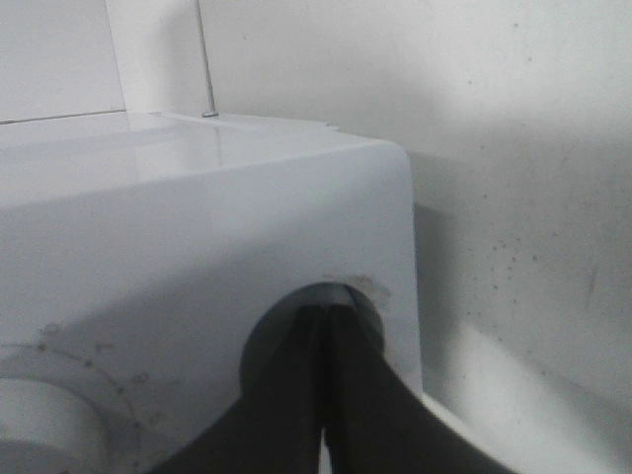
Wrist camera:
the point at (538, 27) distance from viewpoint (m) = 0.095
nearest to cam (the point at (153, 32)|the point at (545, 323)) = point at (545, 323)
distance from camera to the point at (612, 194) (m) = 0.088
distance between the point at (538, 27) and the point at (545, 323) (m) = 0.061
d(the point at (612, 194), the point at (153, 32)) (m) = 0.472
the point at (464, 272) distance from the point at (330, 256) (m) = 0.043
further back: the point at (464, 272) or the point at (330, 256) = point at (464, 272)
